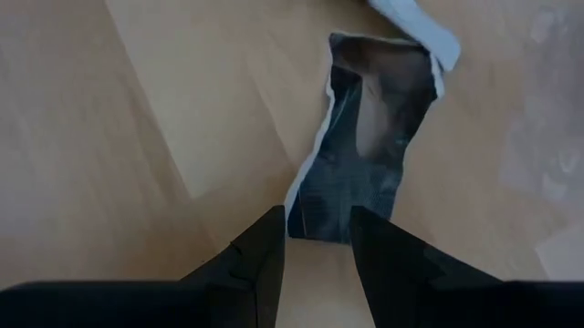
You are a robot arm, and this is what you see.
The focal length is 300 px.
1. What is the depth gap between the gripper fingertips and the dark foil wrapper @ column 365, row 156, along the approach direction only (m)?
That'd be 0.02 m.
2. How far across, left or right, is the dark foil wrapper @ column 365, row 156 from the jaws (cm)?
It comes to 2 cm to the right.
